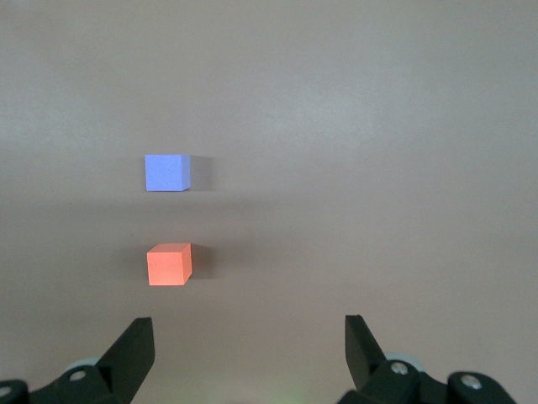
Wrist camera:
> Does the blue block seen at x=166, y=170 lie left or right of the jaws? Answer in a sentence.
The blue block seen at x=166, y=170 is positioned to the gripper's left.
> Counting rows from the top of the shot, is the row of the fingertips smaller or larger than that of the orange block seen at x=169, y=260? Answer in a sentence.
The row number is larger for the fingertips.
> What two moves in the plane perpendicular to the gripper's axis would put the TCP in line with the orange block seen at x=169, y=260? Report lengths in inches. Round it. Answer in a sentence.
To center the orange block seen at x=169, y=260 on the tool axis, the gripper moves 6 in left and 3 in down.
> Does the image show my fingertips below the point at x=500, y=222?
Yes.
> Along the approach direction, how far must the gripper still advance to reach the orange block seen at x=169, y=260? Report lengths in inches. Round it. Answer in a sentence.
The fingertips would draw level with the orange block seen at x=169, y=260 after a forward move of 15 in.
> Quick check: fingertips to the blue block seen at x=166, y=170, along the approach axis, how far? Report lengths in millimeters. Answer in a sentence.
Moving straight along its axis, the tool tip reaches the level of the blue block seen at x=166, y=170 after 384 mm.
